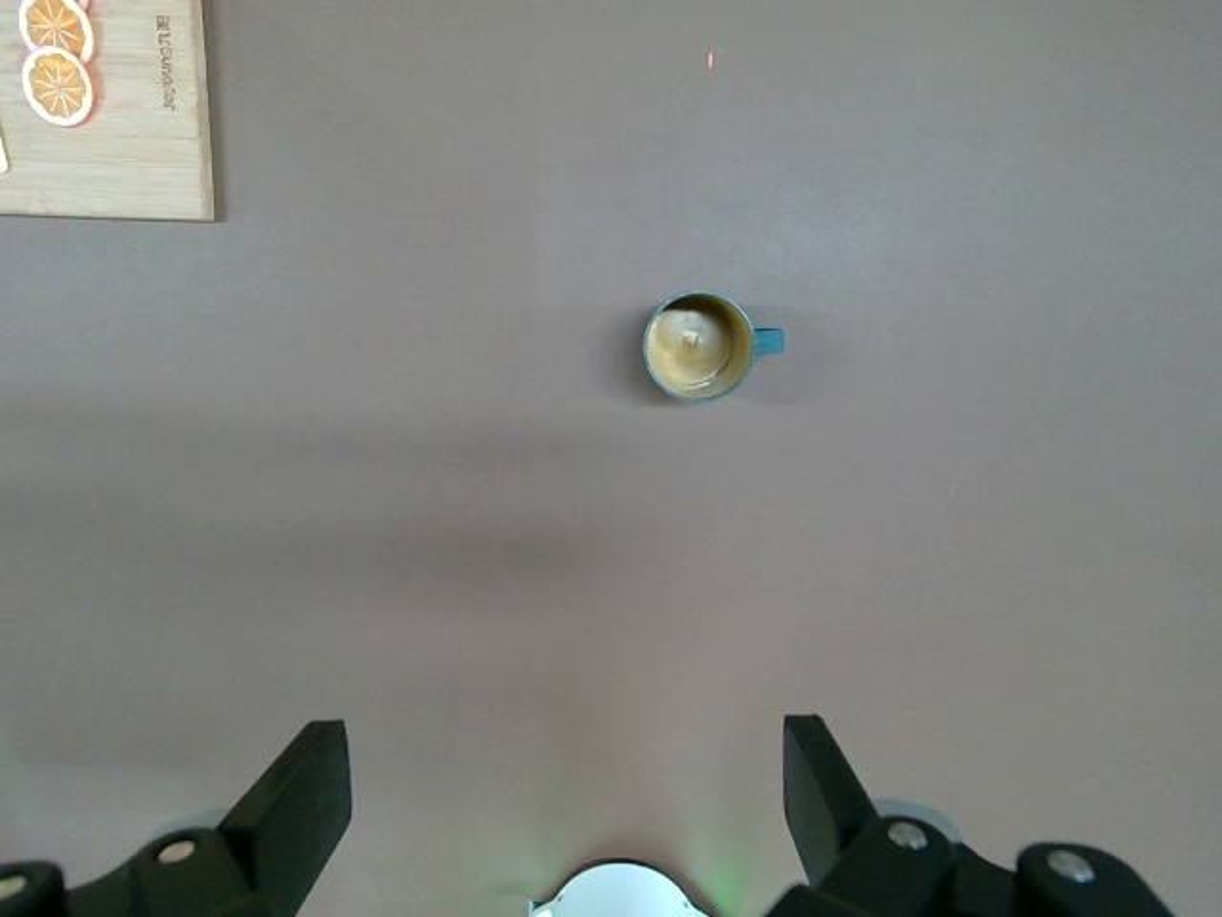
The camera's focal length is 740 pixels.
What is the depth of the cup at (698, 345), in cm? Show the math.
Actual span ≈ 9.2 cm
Endpoints: (656, 379), (743, 311)
Apparent span = sqrt((743 - 656)^2 + (379 - 311)^2) = 110 px
Depth = focal length * actual span / apparent span = 740 * 9.2 / 110 = 61.9 cm
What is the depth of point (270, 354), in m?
0.65
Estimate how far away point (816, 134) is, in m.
0.60
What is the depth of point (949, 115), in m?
0.59
